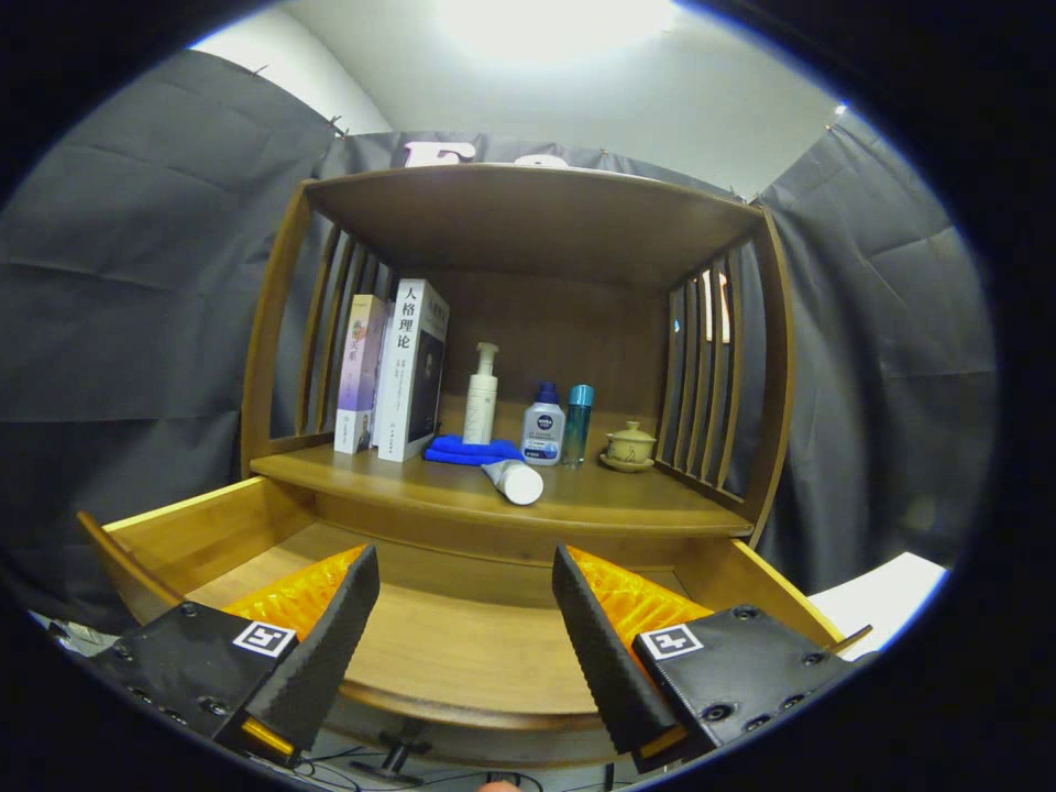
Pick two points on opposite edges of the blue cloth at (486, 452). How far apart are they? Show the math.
Physical size ~ 12.4 cm
Edges: (428, 447), (521, 455)
Apparent size = sqrt((521 - 428)**2 + (455 - 447)**2) = 93 px
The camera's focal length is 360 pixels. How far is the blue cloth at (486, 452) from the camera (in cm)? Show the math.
Depth = focal length * physical size / apparent size = 360 * 12.4 / 93 = 48.0 cm
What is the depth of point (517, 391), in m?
0.63
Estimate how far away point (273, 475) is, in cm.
32.6
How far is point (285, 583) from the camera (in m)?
0.10
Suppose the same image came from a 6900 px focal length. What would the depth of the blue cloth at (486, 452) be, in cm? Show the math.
Depth = focal length * physical size / apparent size = 6900 * 12.4 / 93 = 920.0 cm
